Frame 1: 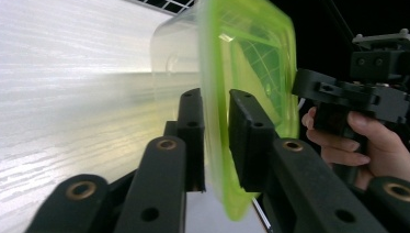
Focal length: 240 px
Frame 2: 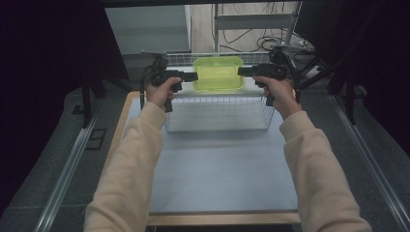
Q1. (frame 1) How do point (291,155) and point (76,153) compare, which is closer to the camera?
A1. Closer: point (291,155)

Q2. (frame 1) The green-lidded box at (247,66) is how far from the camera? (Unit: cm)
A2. 20.3 cm from the camera.

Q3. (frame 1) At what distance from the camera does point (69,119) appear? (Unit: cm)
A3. Maybe 31.0 cm.

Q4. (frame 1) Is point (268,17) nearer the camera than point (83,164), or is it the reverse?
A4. Going with point (268,17).

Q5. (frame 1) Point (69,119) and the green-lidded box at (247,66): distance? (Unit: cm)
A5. I get 24.5 cm.

